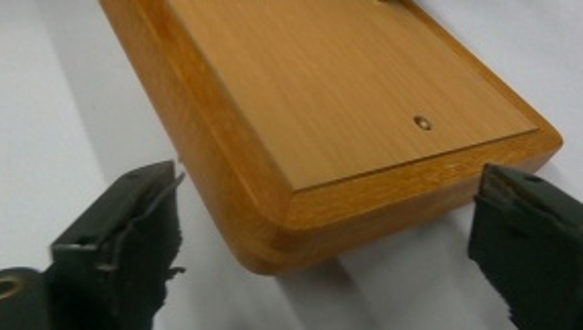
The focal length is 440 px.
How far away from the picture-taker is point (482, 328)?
0.130m

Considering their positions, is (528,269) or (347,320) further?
(347,320)

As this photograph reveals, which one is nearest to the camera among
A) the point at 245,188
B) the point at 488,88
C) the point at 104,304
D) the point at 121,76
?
the point at 104,304

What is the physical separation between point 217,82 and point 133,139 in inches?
3.18

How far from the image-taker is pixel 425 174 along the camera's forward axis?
9.8 cm

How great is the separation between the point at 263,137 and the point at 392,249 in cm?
7.3

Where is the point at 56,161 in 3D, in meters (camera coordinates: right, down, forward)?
(-0.083, -0.001, 0.154)

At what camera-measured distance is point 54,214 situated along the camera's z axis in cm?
14.2

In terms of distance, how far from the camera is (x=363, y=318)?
0.425ft

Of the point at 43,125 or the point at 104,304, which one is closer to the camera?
the point at 104,304

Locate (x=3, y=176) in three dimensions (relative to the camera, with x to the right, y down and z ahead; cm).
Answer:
(-9.9, 0.4, 14.9)

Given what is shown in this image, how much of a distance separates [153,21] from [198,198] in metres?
0.063

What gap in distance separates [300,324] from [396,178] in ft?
0.190

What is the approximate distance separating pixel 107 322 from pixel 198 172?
3.4 centimetres

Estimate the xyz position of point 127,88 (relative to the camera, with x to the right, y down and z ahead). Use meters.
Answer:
(-0.066, -0.031, 0.176)

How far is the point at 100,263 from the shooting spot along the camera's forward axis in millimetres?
63

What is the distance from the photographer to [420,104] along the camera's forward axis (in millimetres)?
126

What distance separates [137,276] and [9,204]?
0.099 m

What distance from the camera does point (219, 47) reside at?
0.347 ft

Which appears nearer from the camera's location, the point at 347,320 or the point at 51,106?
the point at 347,320

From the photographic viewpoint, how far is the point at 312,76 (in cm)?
11.4

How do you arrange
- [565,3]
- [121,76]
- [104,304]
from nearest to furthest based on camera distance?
[104,304] < [121,76] < [565,3]

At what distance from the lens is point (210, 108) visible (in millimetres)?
89
